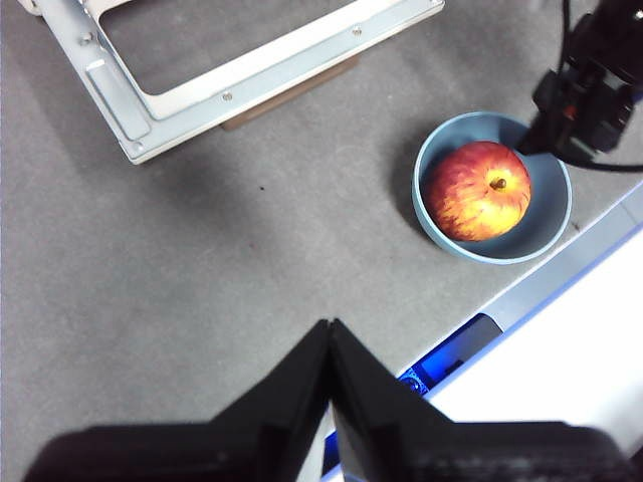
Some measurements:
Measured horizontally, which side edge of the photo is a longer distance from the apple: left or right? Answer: left
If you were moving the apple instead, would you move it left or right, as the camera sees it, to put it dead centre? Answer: left
